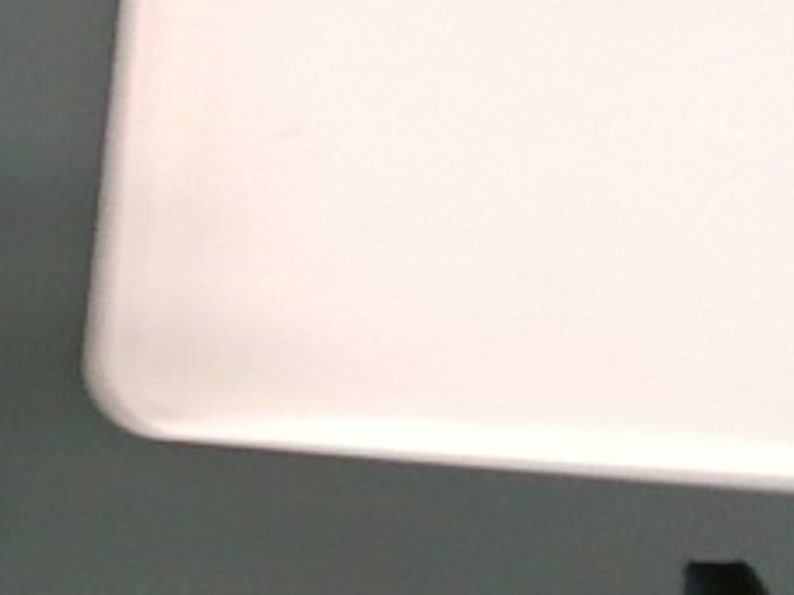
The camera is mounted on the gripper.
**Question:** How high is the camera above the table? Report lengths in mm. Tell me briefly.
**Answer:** It's 542 millimetres up.

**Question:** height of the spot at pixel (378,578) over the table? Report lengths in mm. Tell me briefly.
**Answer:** It's 0 millimetres up.

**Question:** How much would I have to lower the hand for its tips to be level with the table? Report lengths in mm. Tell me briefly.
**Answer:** The tips are 402 millimetres up.

